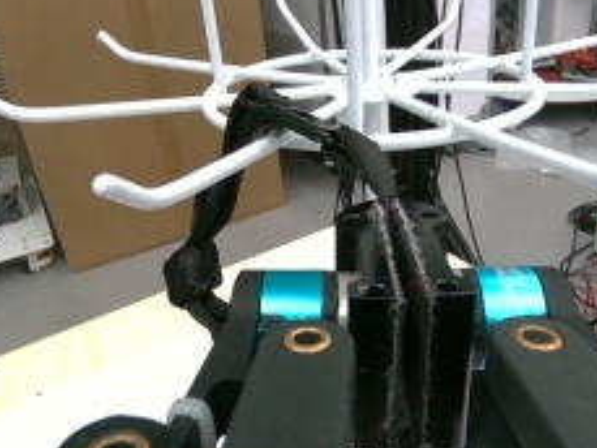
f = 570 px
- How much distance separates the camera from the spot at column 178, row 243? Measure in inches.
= 75.5
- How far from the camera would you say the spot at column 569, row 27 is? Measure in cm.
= 264.0
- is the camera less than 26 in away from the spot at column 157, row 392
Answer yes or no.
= yes
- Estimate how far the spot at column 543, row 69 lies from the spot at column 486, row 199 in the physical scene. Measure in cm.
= 105.3
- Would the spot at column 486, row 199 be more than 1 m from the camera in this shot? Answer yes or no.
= yes
